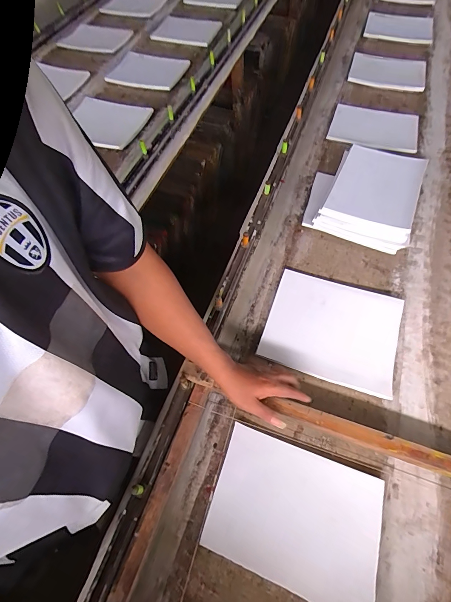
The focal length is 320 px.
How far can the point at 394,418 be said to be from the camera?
0.617 metres

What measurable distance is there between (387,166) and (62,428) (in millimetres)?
911

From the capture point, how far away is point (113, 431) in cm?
42.1

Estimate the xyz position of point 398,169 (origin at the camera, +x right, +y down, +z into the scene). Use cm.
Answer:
(44.3, -33.7, 82.5)

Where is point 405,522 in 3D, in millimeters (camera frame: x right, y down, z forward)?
(296, 364, 530)

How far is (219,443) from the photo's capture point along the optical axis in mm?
602

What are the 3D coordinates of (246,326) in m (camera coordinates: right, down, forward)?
(0.046, 0.057, 0.723)

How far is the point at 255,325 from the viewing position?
723 millimetres

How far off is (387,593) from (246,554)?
8.56 inches

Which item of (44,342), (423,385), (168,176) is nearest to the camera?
(44,342)

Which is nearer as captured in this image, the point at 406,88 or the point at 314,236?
the point at 314,236

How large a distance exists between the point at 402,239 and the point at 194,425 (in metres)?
0.618

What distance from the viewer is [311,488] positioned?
0.551 meters

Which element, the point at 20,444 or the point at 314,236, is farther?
the point at 314,236

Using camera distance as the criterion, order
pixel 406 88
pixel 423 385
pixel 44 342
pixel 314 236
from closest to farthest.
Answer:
1. pixel 44 342
2. pixel 423 385
3. pixel 314 236
4. pixel 406 88

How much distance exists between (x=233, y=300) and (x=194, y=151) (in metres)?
1.067

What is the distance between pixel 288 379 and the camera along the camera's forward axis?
23.30 inches

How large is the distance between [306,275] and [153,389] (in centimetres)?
43.2

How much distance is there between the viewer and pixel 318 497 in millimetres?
543

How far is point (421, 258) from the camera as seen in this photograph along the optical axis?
786 millimetres

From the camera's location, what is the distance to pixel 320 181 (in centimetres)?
91.1

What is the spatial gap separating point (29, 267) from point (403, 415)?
26.15 inches

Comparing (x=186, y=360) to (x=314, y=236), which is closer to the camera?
(x=186, y=360)
